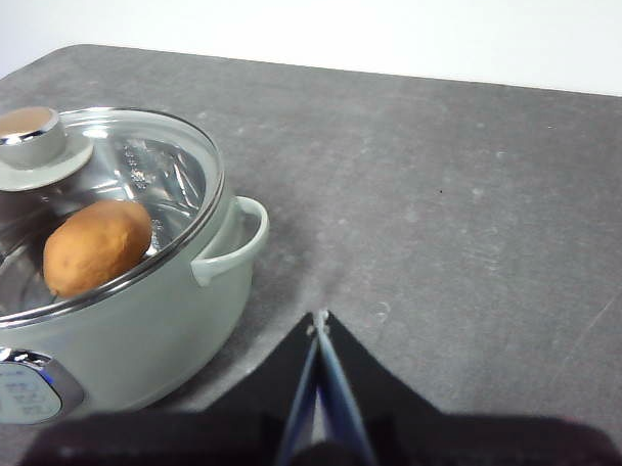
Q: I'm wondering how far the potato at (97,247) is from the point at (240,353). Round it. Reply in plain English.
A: 14 centimeters
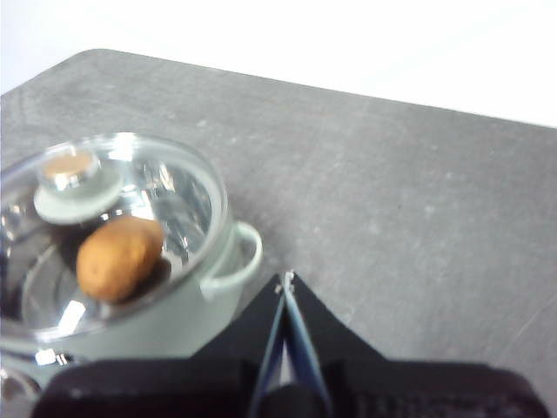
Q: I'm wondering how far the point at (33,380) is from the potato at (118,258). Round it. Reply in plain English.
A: 11 centimeters
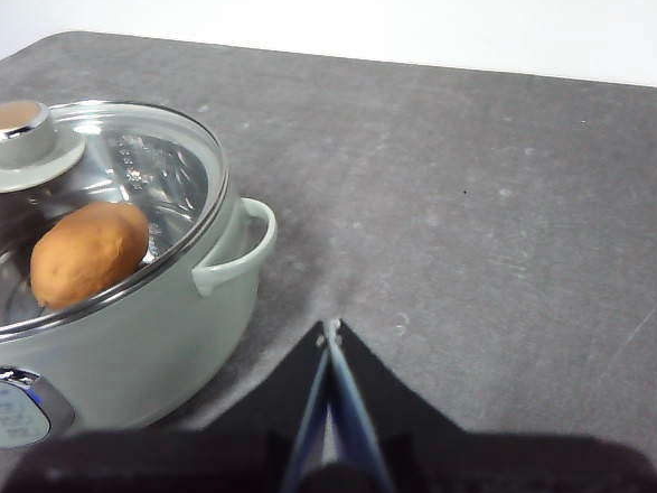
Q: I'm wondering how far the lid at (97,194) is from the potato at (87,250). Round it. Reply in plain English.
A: 9 centimeters
